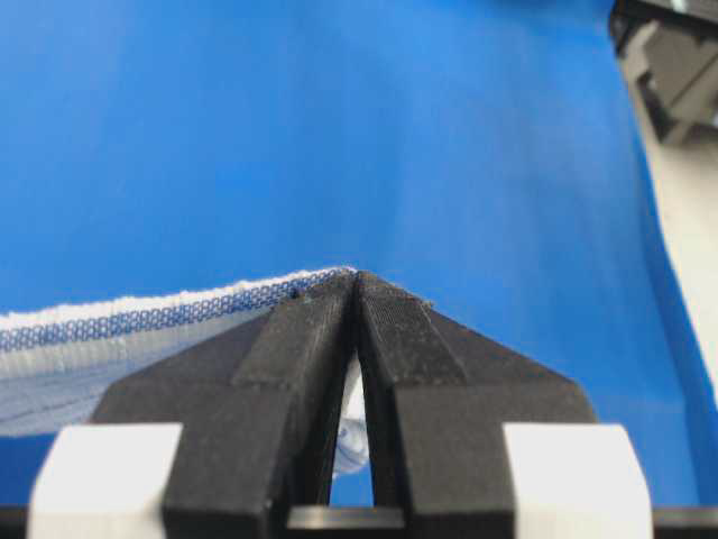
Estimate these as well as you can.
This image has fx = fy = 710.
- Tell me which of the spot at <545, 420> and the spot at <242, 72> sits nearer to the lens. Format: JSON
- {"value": "spot at <545, 420>"}
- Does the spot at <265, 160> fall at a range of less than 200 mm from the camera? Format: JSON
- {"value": false}
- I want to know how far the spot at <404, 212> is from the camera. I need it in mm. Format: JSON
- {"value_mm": 381}
